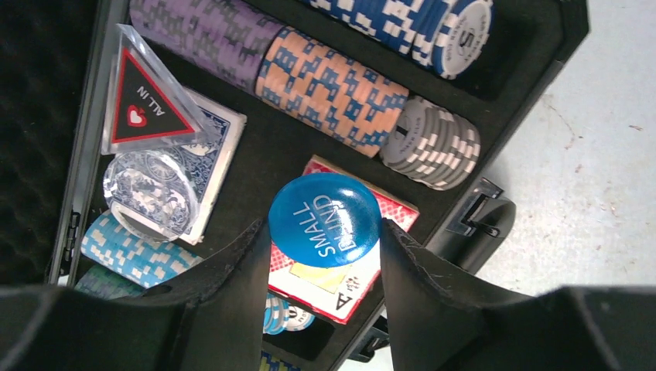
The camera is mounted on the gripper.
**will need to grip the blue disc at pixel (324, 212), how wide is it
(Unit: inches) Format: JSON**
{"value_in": 1.8}

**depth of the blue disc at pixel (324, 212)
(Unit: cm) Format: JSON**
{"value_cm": 13.4}

